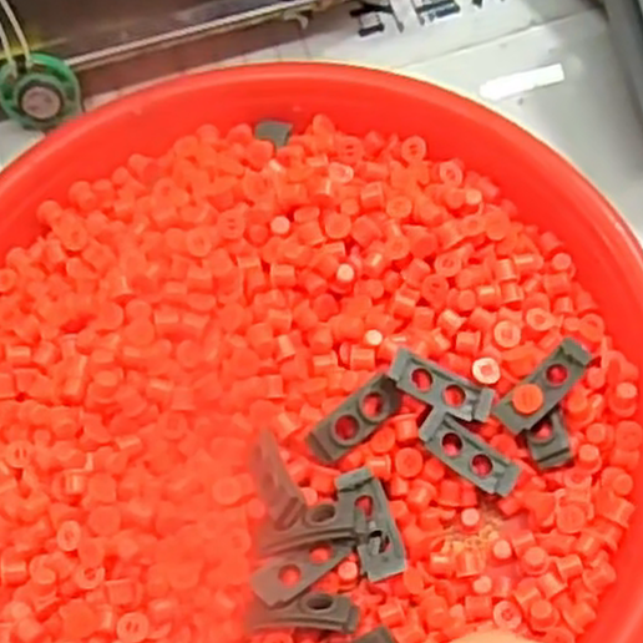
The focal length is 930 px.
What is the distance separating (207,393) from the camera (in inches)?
11.93

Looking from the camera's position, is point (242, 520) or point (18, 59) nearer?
point (242, 520)

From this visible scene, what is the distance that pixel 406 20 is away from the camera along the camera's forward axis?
39.1 centimetres

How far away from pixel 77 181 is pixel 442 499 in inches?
6.68

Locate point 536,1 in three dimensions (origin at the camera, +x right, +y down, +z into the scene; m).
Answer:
(0.087, -0.125, 0.388)

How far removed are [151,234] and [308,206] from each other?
0.177ft

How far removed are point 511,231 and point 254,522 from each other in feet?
0.427

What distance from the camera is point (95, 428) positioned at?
30.2cm

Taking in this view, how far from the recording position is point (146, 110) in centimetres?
34.5

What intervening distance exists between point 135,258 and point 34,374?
5.0 cm

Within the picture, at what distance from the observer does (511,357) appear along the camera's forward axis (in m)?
0.299

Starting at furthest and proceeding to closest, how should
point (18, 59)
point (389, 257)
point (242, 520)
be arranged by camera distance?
point (18, 59), point (389, 257), point (242, 520)

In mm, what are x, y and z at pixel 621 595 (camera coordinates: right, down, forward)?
(90, 82, 264)

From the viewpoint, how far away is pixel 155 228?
0.330 m

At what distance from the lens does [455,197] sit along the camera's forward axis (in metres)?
0.325

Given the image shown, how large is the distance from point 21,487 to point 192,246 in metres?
0.093

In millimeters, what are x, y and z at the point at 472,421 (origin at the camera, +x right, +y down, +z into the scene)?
(48, 32, 291)

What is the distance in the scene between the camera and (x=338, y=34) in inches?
15.38

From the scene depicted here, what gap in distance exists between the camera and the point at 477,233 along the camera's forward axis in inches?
12.39

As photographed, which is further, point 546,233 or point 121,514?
point 546,233

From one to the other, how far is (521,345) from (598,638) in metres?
0.096

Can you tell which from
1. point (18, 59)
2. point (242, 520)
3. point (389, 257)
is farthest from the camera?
point (18, 59)

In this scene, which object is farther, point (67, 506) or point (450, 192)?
point (450, 192)
